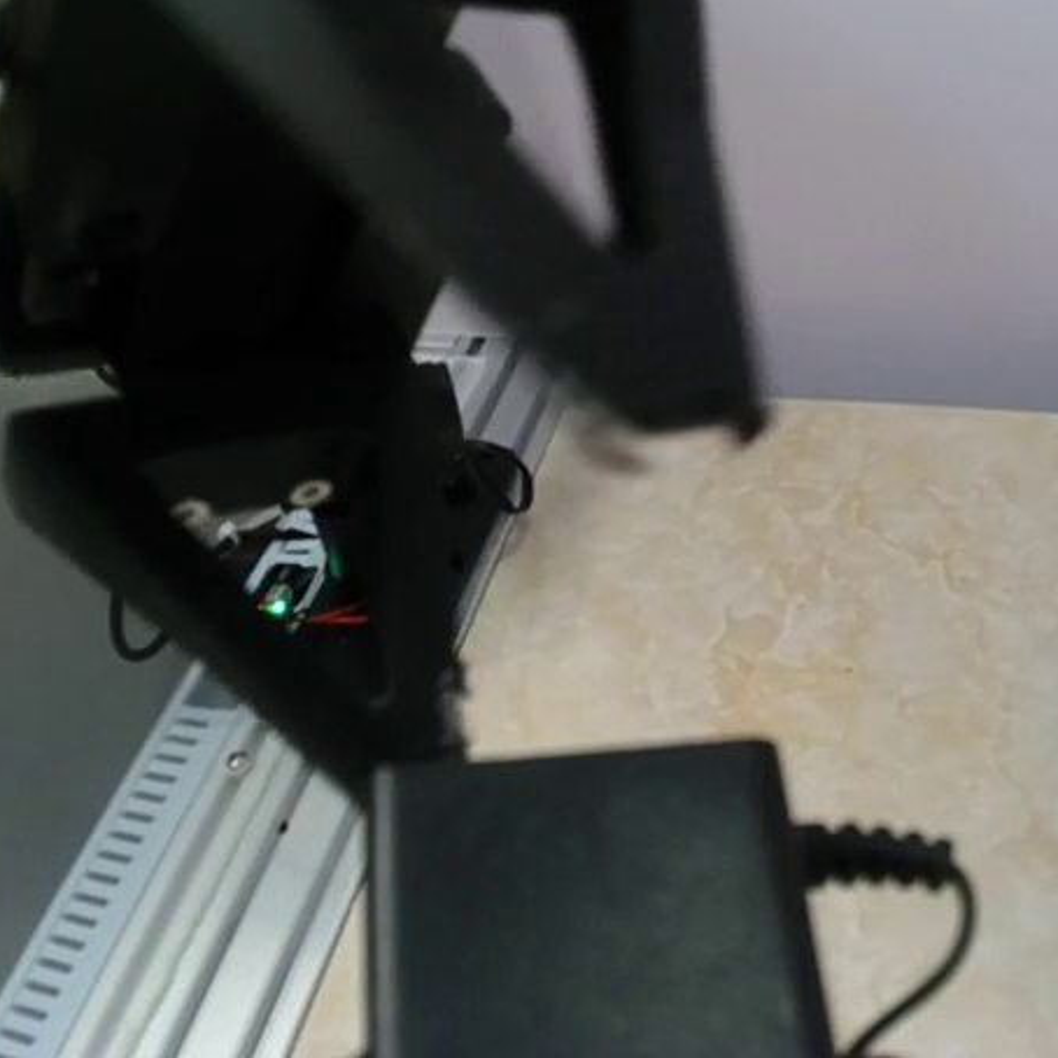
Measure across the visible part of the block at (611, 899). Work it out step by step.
Real span ≈ 3.2 cm
Opposite edges: (371, 899), (805, 899)
Span in the image = 805 − 371 = 434 px
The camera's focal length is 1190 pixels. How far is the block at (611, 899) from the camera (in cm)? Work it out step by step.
Distance = focal length × real span ÷ span in the image = 1190 × 3.2 ÷ 434 = 8.8 cm
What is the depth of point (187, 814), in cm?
49.2
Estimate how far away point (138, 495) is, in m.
0.154
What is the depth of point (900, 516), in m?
0.587
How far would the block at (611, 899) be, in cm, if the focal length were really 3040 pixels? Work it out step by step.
Distance = focal length × real span ÷ span in the image = 3040 × 3.2 ÷ 434 = 22.4 cm
